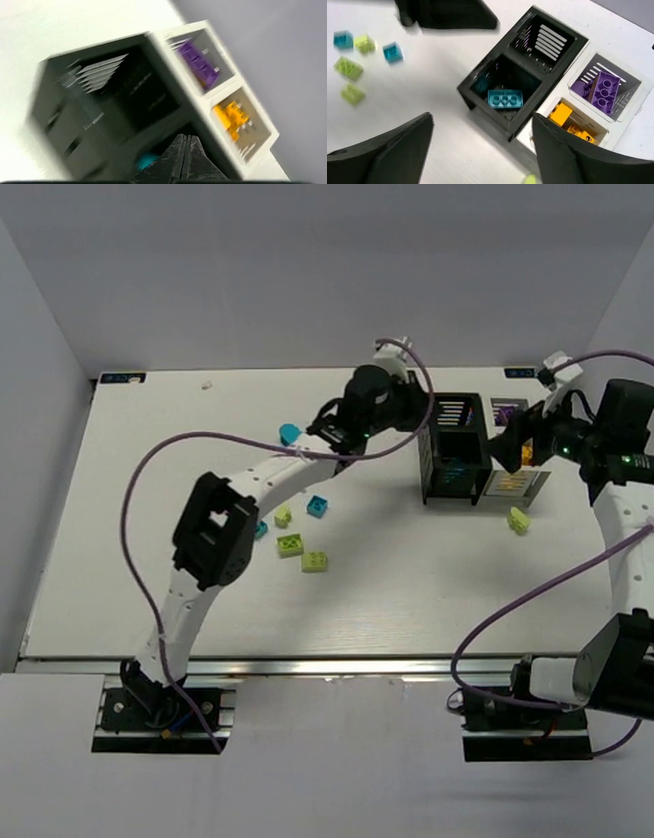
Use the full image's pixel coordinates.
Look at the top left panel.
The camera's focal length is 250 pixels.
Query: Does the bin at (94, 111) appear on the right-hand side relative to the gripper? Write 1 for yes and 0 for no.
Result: 0
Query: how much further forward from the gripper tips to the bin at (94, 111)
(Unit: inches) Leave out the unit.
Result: 1.6
